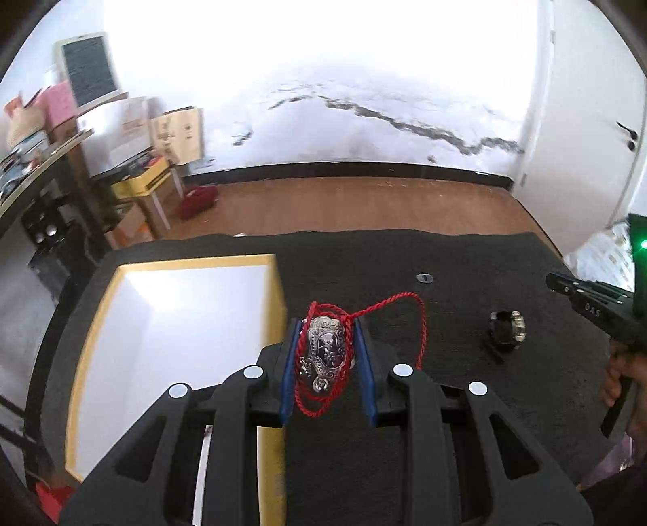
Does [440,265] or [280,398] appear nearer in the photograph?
[280,398]

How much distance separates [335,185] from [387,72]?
78.8 centimetres

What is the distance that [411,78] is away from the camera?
42.76 inches

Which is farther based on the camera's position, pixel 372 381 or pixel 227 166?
pixel 227 166

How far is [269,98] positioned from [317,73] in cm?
31.3

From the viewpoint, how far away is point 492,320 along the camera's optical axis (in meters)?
0.30

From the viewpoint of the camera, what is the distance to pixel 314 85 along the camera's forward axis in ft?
3.73

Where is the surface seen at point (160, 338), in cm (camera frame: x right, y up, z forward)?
(-25.4, -11.8, 30.7)

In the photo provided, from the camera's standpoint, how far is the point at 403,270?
406mm

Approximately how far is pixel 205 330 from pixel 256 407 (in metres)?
0.31

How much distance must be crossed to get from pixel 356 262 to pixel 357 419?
0.25 meters

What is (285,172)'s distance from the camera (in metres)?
1.52

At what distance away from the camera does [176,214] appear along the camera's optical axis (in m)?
1.27

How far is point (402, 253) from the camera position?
17.11 inches

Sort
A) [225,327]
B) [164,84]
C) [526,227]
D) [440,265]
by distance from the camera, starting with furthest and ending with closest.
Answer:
[526,227]
[164,84]
[440,265]
[225,327]

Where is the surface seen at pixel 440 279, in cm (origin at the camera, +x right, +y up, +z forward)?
(19.7, -2.9, 39.1)

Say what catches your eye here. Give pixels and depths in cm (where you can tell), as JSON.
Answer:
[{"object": "silver pendant", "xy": [324, 351], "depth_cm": 11.2}, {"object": "red cord", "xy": [424, 323]}, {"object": "black watch", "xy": [506, 329], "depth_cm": 28.4}, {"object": "small silver ring", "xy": [423, 278]}, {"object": "open yellow box", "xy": [178, 336], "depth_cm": 31.3}]

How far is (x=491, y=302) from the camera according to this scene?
1.158ft
